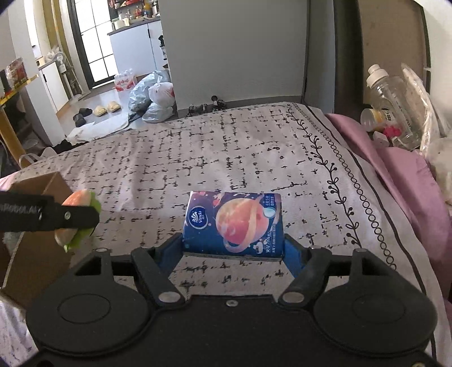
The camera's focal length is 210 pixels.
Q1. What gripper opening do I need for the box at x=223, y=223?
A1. 42 millimeters

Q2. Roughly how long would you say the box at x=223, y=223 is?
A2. 63 millimeters

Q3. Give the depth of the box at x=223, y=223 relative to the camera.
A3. 131 millimeters

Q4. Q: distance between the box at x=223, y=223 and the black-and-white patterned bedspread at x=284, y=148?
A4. 241 millimeters

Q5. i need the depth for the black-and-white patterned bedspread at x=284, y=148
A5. 336 millimeters

